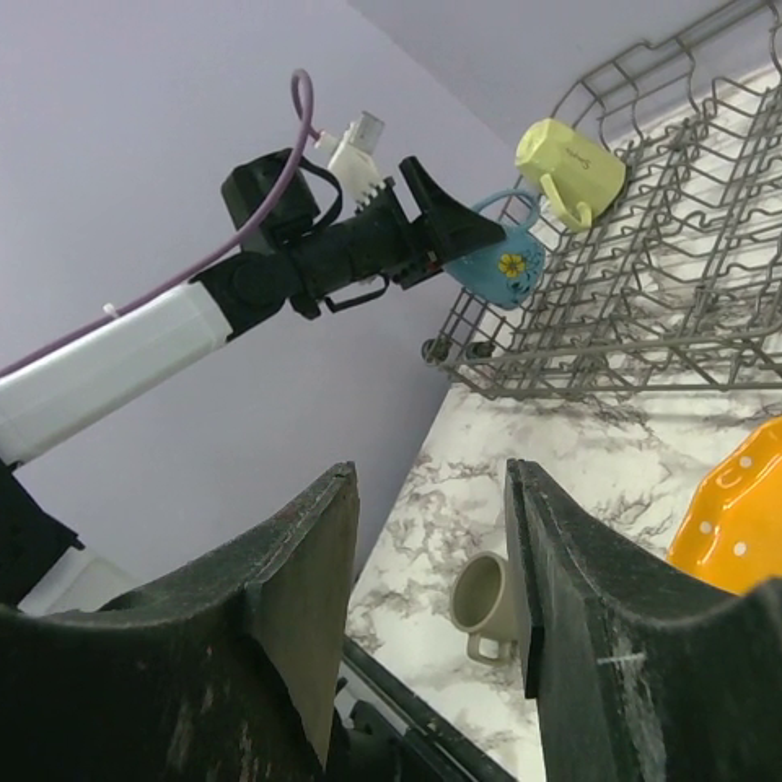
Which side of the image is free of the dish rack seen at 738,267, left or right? Left.
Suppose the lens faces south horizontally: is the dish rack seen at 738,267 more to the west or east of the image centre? West.
